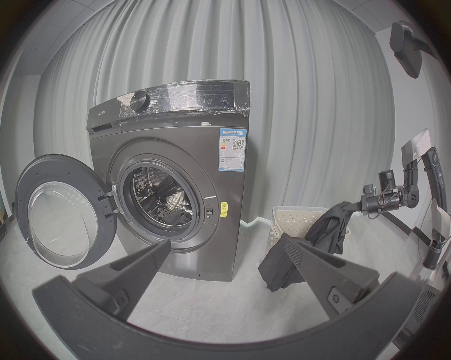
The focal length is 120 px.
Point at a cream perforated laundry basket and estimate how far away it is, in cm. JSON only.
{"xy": [293, 220], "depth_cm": 63.5}
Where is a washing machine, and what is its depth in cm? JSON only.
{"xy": [168, 146], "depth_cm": 31.2}
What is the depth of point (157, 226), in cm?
48.3
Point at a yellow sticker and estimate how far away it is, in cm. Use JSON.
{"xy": [224, 206], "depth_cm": 35.9}
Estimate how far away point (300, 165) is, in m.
0.866
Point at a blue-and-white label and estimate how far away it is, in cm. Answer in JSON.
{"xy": [232, 139], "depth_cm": 29.5}
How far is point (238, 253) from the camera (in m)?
0.714
